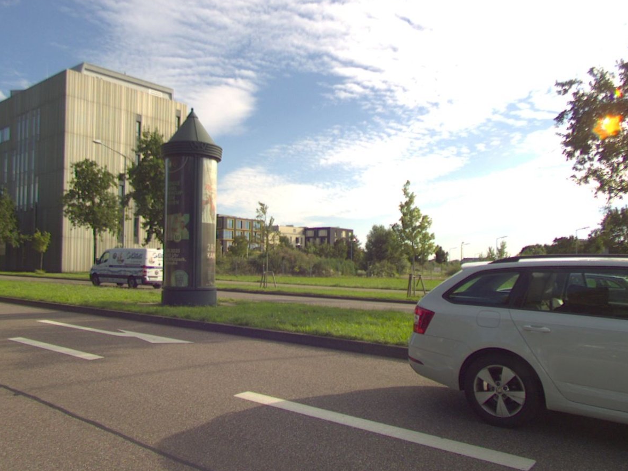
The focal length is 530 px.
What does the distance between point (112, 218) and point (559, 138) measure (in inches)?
1291

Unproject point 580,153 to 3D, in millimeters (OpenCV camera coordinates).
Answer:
(10719, -3203, 22334)

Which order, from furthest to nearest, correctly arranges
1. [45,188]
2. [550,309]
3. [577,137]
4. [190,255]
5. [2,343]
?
1. [45,188]
2. [577,137]
3. [190,255]
4. [2,343]
5. [550,309]

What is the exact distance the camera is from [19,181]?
68.4 meters

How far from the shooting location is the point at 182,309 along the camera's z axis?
42.3ft

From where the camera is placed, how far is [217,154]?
14.5m

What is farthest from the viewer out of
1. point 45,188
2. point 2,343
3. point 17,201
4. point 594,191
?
point 17,201

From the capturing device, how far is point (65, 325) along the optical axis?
441 inches

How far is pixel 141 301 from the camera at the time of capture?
15422 millimetres

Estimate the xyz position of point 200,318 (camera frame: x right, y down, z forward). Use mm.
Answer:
(-2383, 1677, 10875)

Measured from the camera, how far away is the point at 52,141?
207 feet

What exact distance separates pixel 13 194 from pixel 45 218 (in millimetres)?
10215

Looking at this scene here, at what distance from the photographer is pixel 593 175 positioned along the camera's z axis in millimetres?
21671

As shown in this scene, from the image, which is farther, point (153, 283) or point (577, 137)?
point (153, 283)

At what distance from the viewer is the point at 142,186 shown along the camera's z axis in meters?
36.0

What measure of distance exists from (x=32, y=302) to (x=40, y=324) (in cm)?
455

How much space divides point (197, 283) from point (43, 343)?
544cm

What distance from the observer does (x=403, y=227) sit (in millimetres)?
24544

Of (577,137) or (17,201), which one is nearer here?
(577,137)

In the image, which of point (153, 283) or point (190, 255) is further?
point (153, 283)

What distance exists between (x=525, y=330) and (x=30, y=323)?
35.7ft

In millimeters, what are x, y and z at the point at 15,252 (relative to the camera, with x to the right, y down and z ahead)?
(-39724, 2150, 68105)

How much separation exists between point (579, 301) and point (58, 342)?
8.07 meters
